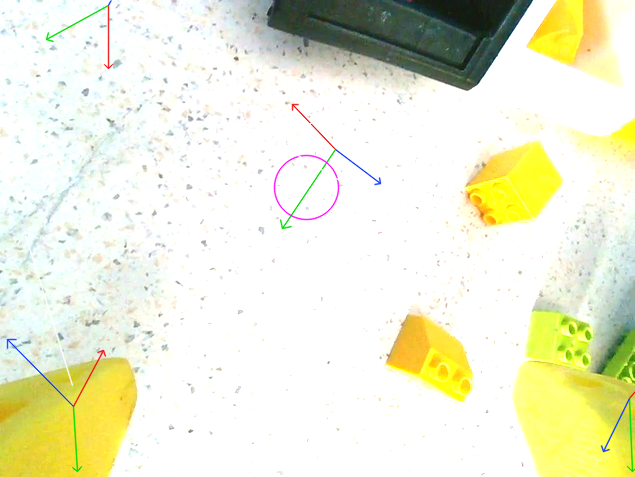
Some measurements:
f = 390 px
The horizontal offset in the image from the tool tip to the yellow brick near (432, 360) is 0.053 m right.
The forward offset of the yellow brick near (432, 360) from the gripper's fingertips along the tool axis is 0.072 m.
